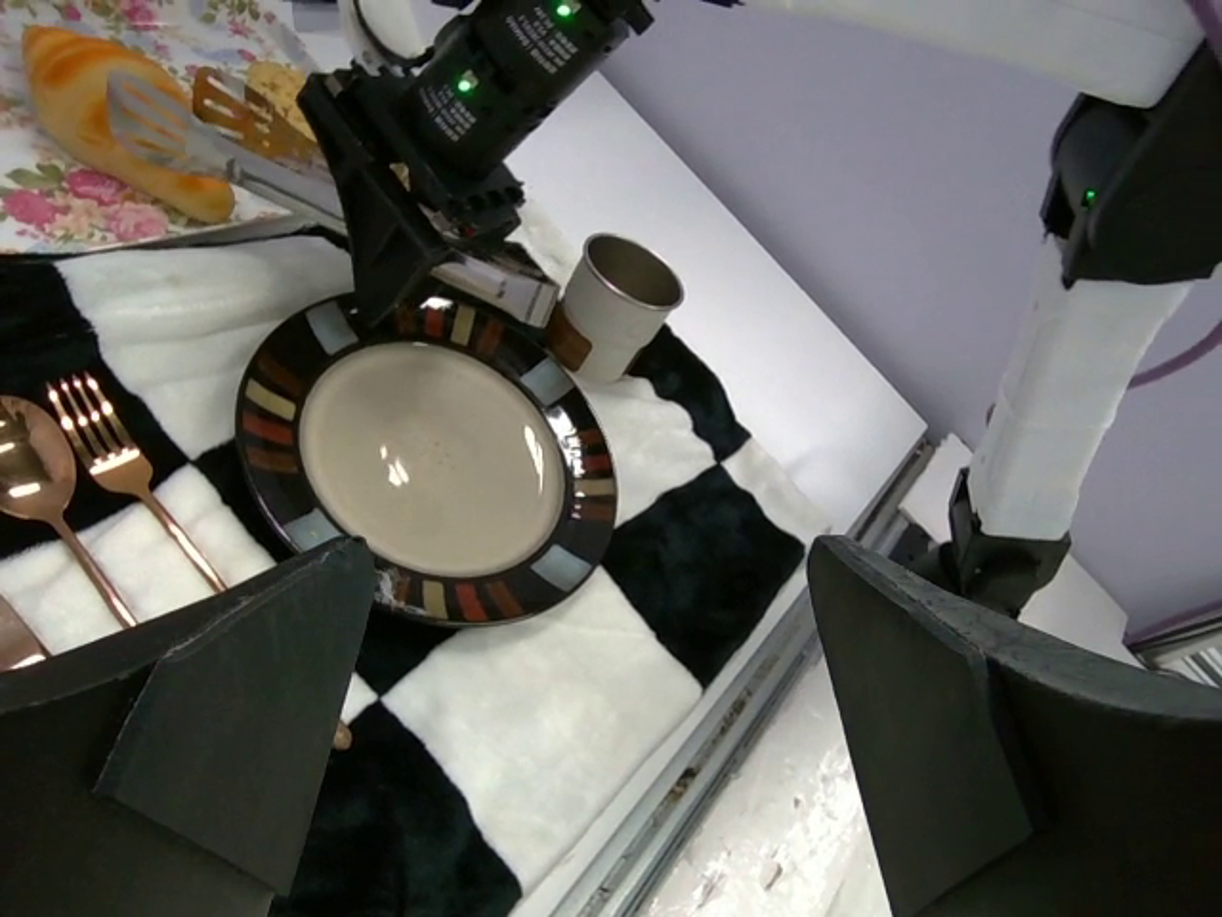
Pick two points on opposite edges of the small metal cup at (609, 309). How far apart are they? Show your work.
Real size ≈ 6.8 cm
Edges: (571, 279), (648, 341)
Size in pixels = sqrt((648 - 571)^2 + (341 - 279)^2) = 99 px
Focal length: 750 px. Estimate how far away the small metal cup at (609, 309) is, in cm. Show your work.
Distance from the camera = focal length * real size / size in pixels = 750 * 6.8 / 99 = 51.5 cm
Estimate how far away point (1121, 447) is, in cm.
73.7
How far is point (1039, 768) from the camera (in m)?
0.071
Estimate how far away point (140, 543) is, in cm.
33.0
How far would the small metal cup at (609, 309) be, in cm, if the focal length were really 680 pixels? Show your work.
Distance from the camera = focal length * real size / size in pixels = 680 * 6.8 / 99 = 46.7 cm
